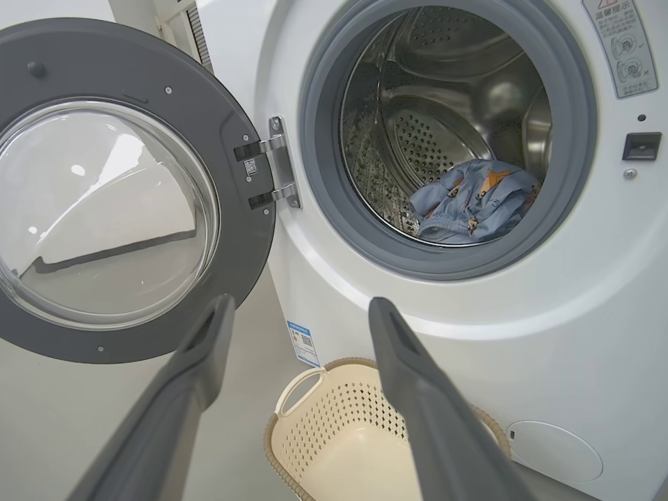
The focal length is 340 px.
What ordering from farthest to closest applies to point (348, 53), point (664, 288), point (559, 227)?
point (348, 53)
point (559, 227)
point (664, 288)

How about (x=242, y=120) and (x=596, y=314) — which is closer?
(x=596, y=314)

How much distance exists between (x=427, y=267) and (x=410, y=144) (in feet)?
1.118

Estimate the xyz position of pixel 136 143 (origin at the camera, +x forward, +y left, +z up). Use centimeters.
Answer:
(36.6, 22.4, 12.3)

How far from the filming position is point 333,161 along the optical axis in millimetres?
499

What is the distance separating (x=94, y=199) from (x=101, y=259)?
78 millimetres

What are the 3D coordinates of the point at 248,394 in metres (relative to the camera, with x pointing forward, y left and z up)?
(0.672, 0.171, -0.293)

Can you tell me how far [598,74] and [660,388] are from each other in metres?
0.284

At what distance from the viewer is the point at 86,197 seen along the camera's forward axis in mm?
357

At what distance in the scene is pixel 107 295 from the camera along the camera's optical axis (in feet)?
1.378

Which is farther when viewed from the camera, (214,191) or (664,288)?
(214,191)

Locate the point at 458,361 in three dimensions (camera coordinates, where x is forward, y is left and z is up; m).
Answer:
(0.459, -0.160, -0.144)

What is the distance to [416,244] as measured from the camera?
1.654 feet

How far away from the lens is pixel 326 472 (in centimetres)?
51.1

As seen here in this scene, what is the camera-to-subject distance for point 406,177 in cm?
72.1

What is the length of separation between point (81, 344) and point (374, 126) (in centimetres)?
63.6

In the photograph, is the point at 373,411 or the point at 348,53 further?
the point at 373,411

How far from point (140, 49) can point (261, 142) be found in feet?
0.581

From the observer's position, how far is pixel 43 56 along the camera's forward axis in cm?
32.0

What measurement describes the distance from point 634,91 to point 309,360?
59.9cm

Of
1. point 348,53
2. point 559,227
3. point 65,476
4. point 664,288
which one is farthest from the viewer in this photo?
point 65,476

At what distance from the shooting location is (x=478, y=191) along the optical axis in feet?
1.562

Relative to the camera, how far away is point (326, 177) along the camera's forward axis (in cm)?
48.5
